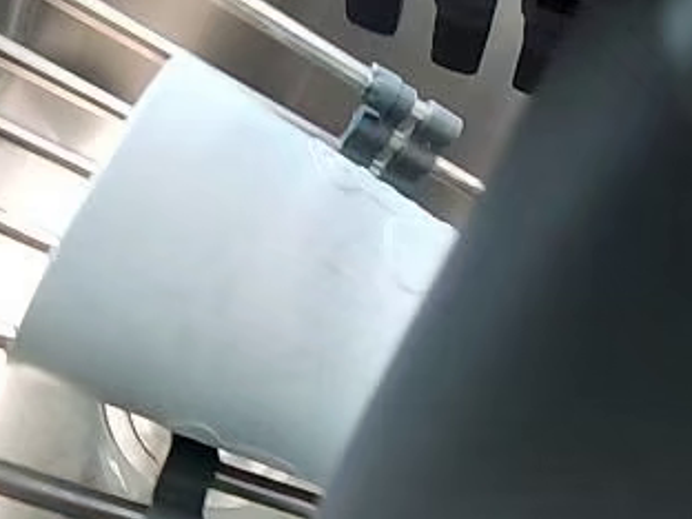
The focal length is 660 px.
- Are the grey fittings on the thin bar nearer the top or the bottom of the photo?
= The top
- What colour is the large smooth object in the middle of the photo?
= Very pale blue or white
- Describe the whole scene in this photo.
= A large, pale, smooth object with a rounded outline rests on a rack of shiny metal bars, with grey fittings clipped to the bars near the top. Behind the rack are metallic-looking surfaces and some dark shapes along the top edge. A big, blurry dark shape covers much of the right side.
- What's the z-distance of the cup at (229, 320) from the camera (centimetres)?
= 12.0
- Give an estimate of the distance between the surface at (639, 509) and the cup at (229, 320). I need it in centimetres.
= 7.9
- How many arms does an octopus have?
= Eight
